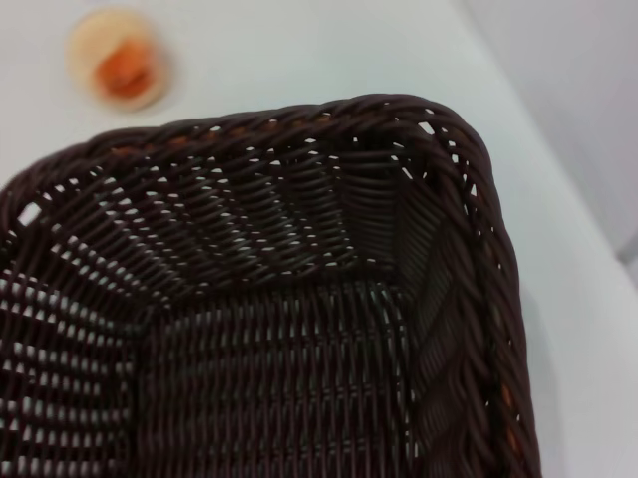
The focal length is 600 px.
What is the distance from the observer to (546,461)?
0.309 m

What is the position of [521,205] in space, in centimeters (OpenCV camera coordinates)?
(11.9, -2.1, 37.0)

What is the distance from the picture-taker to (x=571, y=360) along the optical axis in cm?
32.8

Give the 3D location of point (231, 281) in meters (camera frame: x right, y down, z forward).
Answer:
(-0.055, 0.024, 0.353)

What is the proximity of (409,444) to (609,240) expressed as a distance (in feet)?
0.540

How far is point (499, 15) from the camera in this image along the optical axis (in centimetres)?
39.6

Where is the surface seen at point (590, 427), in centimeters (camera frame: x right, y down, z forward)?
(13.5, 9.6, 31.2)

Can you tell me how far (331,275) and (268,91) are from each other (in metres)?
0.137

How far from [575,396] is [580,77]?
0.172m

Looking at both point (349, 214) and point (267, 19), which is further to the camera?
point (267, 19)

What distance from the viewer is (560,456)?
30.8cm

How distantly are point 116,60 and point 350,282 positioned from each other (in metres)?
0.201

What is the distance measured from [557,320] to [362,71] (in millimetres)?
203

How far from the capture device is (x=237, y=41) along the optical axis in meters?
0.417

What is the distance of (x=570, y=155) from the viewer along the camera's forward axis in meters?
0.363

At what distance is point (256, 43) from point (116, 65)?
0.312ft

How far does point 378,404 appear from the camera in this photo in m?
0.316

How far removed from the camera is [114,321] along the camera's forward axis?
0.346m

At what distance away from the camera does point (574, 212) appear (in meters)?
0.363
